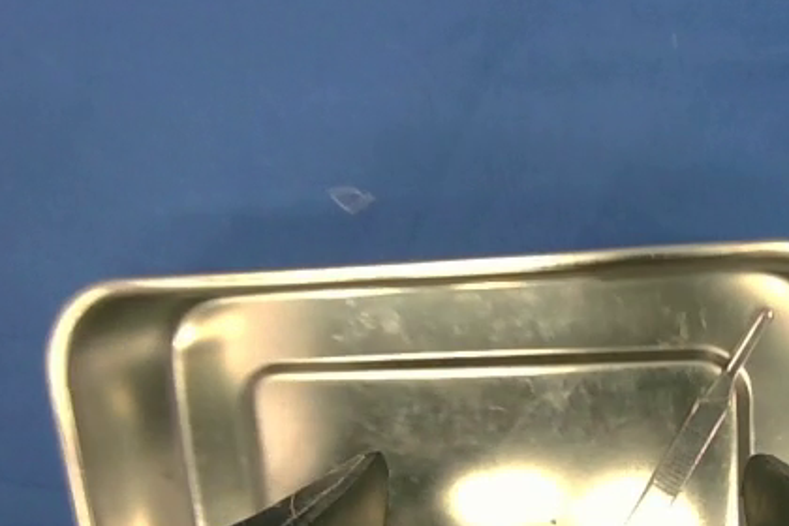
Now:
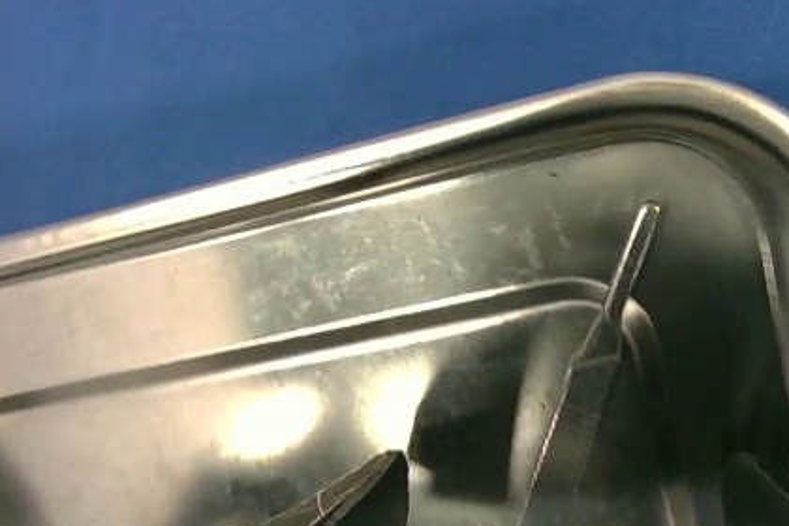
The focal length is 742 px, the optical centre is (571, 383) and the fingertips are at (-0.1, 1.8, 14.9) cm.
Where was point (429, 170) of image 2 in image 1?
[632, 269]
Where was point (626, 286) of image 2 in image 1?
[743, 357]
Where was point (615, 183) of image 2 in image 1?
[744, 295]
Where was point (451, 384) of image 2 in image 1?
[613, 401]
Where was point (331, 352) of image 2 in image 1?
[538, 368]
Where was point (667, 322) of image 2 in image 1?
[761, 383]
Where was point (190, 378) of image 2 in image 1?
[437, 370]
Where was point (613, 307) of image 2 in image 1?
[732, 369]
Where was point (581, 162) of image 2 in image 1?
[725, 280]
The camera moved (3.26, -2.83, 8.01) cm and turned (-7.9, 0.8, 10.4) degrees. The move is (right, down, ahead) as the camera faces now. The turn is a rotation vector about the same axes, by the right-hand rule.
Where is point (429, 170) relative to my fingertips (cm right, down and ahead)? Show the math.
In image 1: (632, 269)
Lens distortion: small
Without the rotation = (632, 269) rotated by (7.9, -0.8, -10.4) degrees = (592, 153)
Shift in x = 592 - 429 = 163 px
Pixels from centre = 592 - 571 = 21 px
Depth = (focal length * move right - pixels from centre * move ahead) / shift = (742 * 3.26 - 21 * 8.01) / 163 = (2418.92 - 168.21) / 163 = 2250.71 / 163 = 13.8 cm
Right of the camera = (x - centre x) * depth / focal length = (429 - 571) * 13.8 / 742 = -2.6 cm
Down from the camera = (y - centre y) * depth / focal length = (170 - 383) * 13.8 / 742 = -4.0 cm
Offset = (right, down, depth) - fingertips = (-2.6, -4.0, 13.8) - (-0.1, 1.8, 14.9) = (-2.5, -5.8, -1.1) cm
Is that point where the fingertips would close? no
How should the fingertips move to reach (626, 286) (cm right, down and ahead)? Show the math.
In image 1: (743, 357)
Lens distortion: small
Without the rotation = (743, 357) rotated by (7.9, -0.8, -10.4) degrees = (718, 224)
Shift in x = 718 - 626 = 92 px
Pixels from centre = 718 - 571 = 147 px
Depth = (focal length * move right - pixels from centre * move ahead) / shift = (742 * 3.26 - 147 * 8.01) / 92 = (2418.92 - 1177.47) / 92 = 1241.45 / 92 = 13.5 cm
Right of the camera = (x - centre x) * depth / focal length = (626 - 571) * 13.5 / 742 = 1.0 cm
Down from the camera = (y - centre y) * depth / focal length = (286 - 383) * 13.5 / 742 = -1.8 cm
Offset = (right, down, depth) - fingertips = (1.0, -1.8, 13.5) - (-0.1, 1.8, 14.9) = (1.1, -3.6, -1.4) cm
Is that point where the fingertips would close? no
